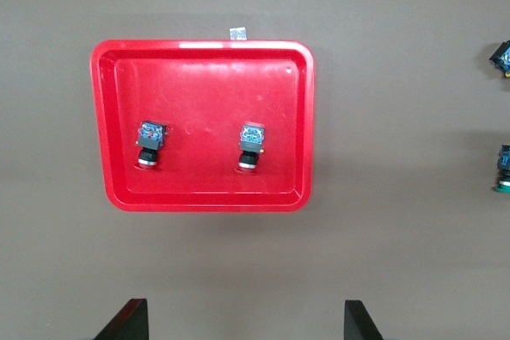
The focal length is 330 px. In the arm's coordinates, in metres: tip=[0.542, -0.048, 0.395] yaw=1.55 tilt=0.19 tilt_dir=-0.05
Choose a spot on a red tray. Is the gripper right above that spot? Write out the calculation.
Red tray: pixel (198, 87)
Where the gripper would land: (263, 151)
Gap right in the picture ≈ -0.100 m
Gap up in the picture ≈ 0.103 m
Picture right, in the arm's axes = (cos(yaw), sin(yaw)) = (cos(1.55), sin(1.55)) = (0.021, 1.000)
Picture up, in the arm's axes = (-sin(yaw), cos(yaw)) = (-1.000, 0.021)
Move = gap right × picture right + gap up × picture up = -0.100 × (0.021, 1.000) + 0.103 × (-1.000, 0.021) = (-0.105, -0.098) m
Goal = tip + move = (0.542, -0.048) + (-0.105, -0.098) = (0.437, -0.146) m
Distance to move = √((-0.105)² + (-0.098)²) = 0.144 m
Lined up (within 0.02 m)? 0.144 ≥ 0.02, so no
